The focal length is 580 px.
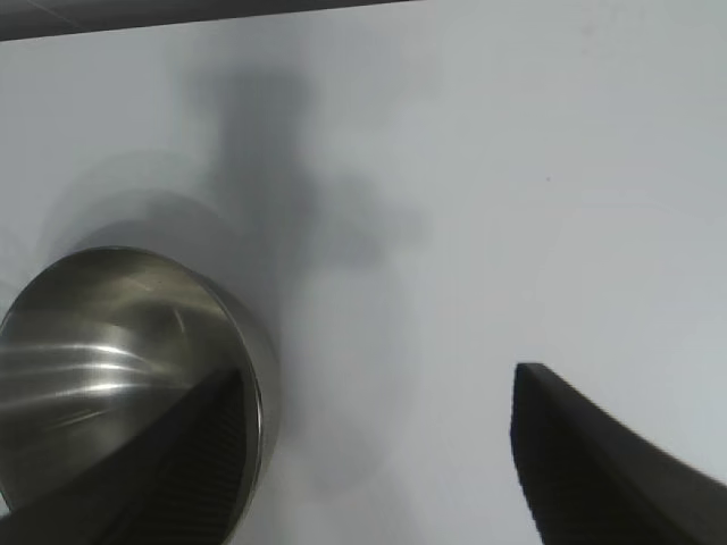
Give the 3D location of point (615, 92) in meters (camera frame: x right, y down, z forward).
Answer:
(0.169, -0.114, 0.401)

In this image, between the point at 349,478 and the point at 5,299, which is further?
the point at 5,299

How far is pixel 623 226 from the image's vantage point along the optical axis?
0.391m

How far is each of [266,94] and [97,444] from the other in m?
0.299

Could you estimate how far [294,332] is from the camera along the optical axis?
1.442ft

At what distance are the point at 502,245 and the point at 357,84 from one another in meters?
0.167

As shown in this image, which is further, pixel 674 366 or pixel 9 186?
pixel 9 186

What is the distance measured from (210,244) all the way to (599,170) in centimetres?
29.4

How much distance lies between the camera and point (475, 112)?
423 mm

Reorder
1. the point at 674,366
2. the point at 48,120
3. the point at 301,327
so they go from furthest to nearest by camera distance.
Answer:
the point at 48,120, the point at 301,327, the point at 674,366

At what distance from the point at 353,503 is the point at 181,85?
35.7 cm

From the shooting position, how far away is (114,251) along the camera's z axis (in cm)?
37.8

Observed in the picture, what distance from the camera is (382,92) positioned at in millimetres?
443

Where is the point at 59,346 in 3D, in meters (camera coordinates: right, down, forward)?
(-0.223, 0.063, 0.427)

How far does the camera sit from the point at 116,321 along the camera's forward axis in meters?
0.451

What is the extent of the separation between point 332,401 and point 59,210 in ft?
0.950

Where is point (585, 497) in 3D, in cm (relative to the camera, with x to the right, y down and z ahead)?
(3.2, 3.5, 8.7)

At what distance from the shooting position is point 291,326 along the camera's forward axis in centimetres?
44.1

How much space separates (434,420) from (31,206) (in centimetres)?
38.9

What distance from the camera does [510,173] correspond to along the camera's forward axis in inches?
16.24

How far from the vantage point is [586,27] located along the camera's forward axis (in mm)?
410

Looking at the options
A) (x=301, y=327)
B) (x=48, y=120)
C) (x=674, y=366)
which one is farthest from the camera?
(x=48, y=120)

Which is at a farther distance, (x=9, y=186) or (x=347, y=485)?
(x=9, y=186)
